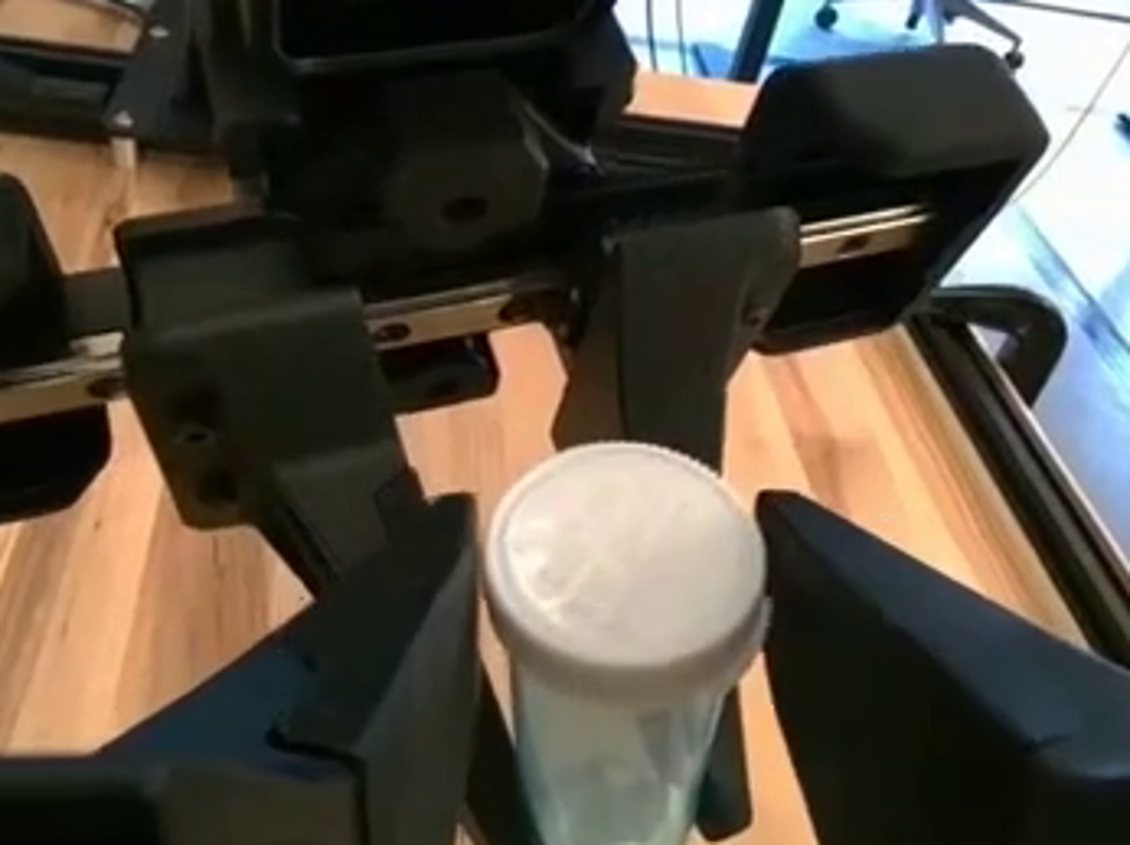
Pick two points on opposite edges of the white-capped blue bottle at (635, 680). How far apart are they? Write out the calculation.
Physical size ~ 2.0 cm
Endpoints: (514, 680), (736, 680)
Size in pixels = 736 - 514 = 222 px
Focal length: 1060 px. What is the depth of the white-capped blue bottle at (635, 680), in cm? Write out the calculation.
Depth = focal length * physical size / size in pixels = 1060 * 2.0 / 222 = 9.5 cm
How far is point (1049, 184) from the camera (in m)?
2.809
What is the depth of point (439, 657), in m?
0.079
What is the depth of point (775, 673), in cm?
9.8
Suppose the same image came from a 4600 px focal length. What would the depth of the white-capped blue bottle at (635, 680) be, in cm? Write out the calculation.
Depth = focal length * physical size / size in pixels = 4600 * 2.0 / 222 = 41.4 cm
